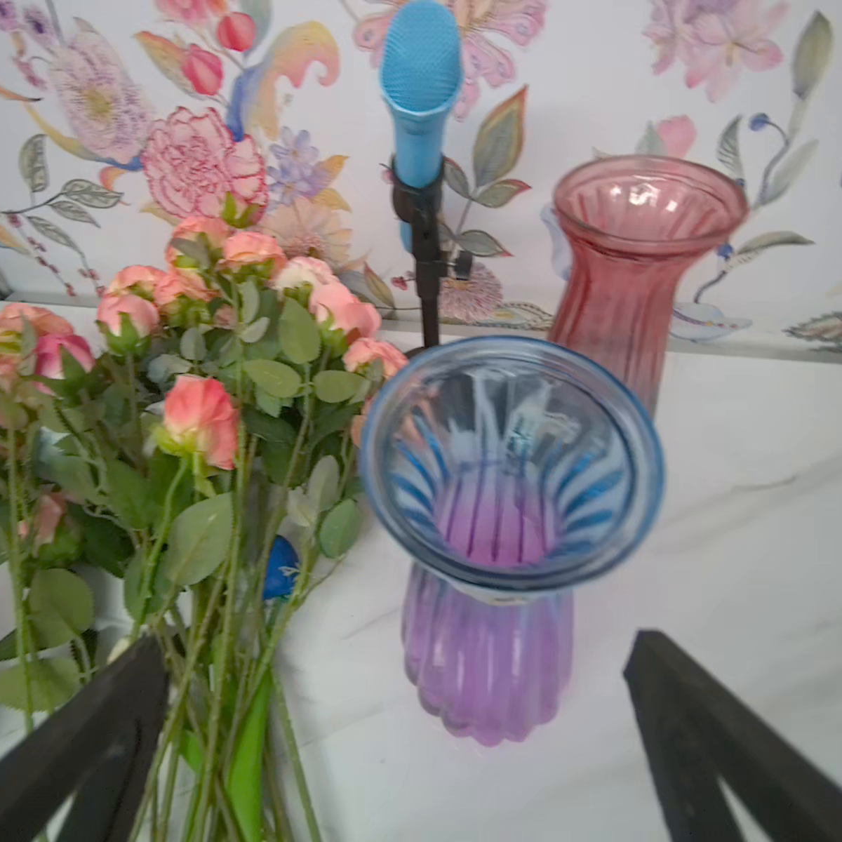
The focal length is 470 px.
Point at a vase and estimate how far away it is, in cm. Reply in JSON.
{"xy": [510, 457], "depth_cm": 20.1}
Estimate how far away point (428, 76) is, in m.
0.255
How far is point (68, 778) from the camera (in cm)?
6.9
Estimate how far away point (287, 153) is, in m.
0.477
